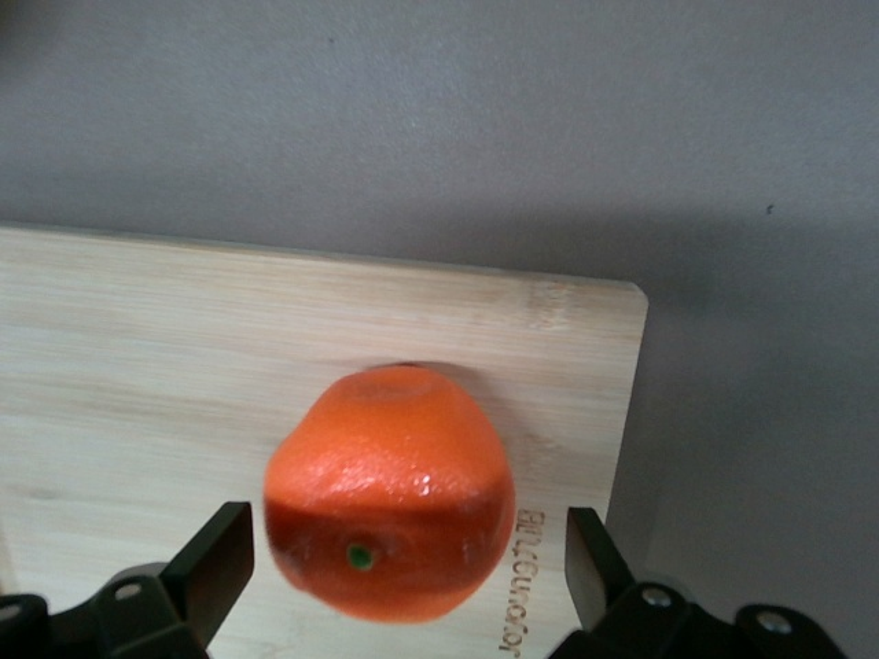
As far as I can tell, the orange is 13.8 cm from the camera.
To fit around the orange, the fingers should spread 6.9 cm.
